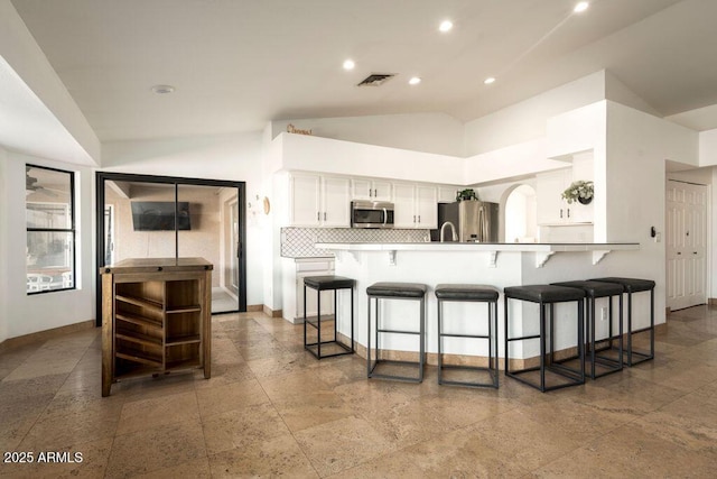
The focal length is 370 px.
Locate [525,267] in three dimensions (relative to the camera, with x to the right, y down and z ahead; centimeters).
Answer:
(145, 24, 317)

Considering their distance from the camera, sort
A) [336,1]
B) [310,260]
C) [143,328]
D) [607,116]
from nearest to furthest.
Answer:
[336,1]
[143,328]
[607,116]
[310,260]

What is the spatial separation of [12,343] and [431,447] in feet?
15.5

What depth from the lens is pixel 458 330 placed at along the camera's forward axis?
325 centimetres

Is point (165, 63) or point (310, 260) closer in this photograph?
point (165, 63)

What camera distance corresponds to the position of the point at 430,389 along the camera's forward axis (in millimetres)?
2818

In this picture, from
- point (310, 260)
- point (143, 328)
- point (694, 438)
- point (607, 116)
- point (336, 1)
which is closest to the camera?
point (694, 438)

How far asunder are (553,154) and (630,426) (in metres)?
3.22

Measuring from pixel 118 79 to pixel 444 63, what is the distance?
3.36 m

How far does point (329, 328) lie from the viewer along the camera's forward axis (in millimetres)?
4742

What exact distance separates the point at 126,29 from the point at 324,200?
10.3ft

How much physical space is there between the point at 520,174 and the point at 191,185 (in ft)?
16.2

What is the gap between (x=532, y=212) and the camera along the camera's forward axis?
9812 mm

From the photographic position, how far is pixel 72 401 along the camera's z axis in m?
2.68

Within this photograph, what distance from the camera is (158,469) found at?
1.87 m

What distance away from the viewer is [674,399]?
104 inches

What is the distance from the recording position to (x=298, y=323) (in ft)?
16.3

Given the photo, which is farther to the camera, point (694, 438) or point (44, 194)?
point (44, 194)

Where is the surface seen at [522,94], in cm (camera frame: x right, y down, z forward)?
(254, -223, 567)

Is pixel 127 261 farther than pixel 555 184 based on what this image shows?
No

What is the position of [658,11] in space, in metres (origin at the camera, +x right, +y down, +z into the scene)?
(3.03, -2.30, 3.70)

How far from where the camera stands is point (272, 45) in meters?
3.07

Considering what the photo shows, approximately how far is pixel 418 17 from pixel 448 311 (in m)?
2.54
